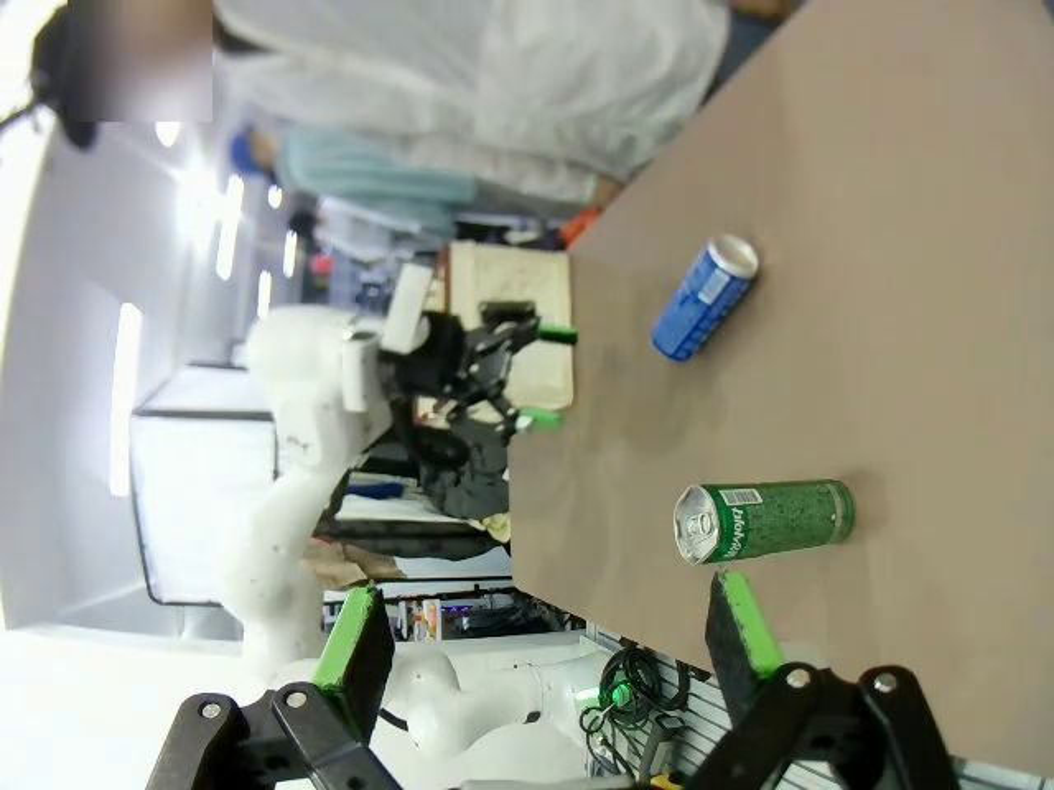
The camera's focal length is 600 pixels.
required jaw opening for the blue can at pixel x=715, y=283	4.8 centimetres
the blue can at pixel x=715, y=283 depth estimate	50.0 centimetres
